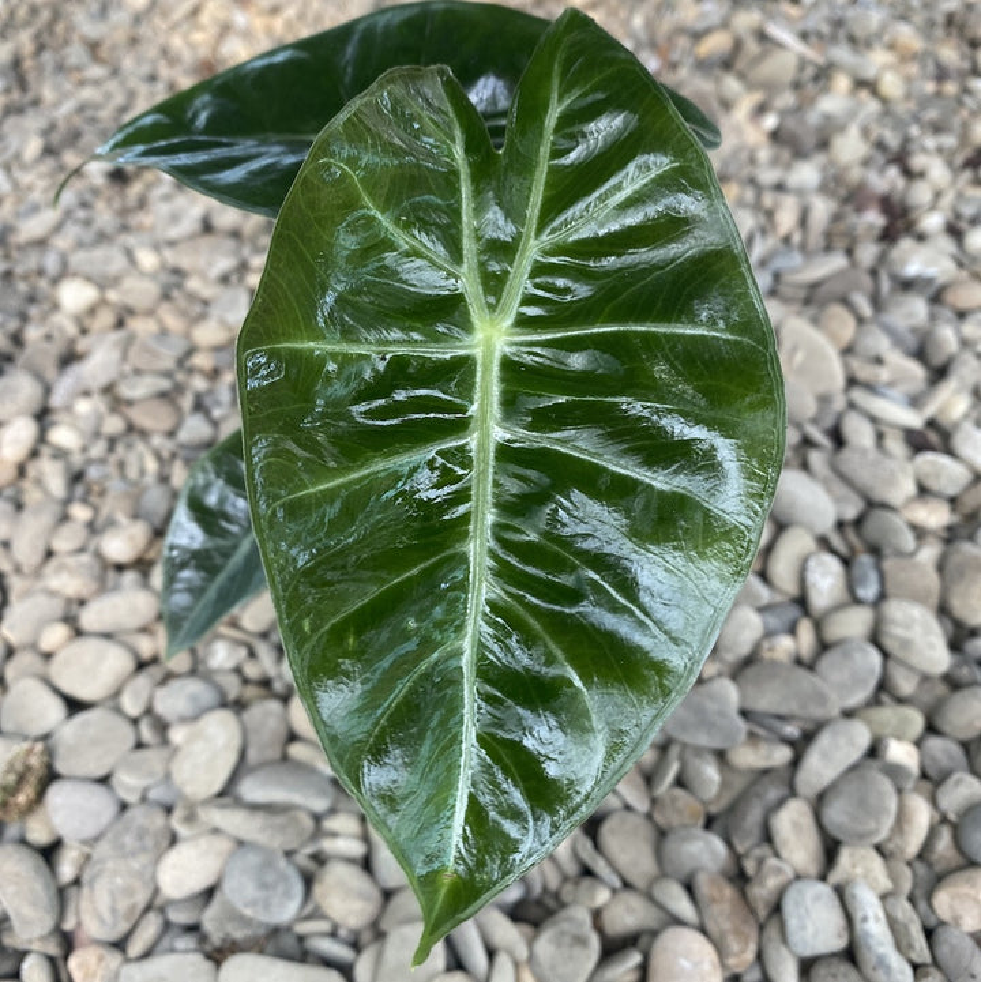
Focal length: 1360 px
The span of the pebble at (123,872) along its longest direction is 4.3 cm.
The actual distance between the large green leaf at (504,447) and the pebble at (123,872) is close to 19.7 cm.
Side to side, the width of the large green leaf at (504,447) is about 11.6 cm.
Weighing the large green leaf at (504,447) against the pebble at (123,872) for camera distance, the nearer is the large green leaf.
